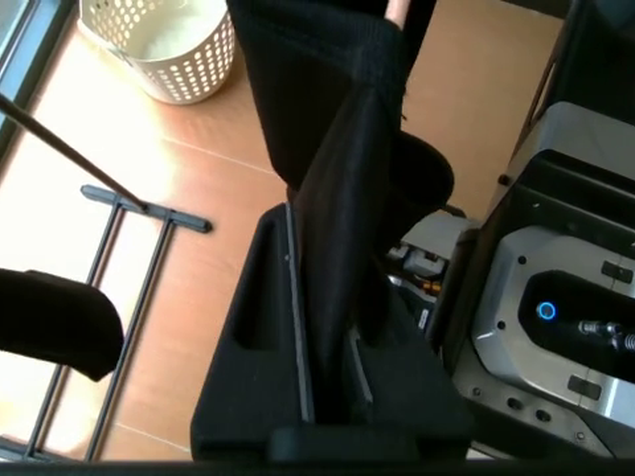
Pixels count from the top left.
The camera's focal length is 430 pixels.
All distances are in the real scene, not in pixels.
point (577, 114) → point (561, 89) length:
2.8 cm
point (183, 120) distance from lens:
131.2 cm
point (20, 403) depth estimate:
112.8 cm
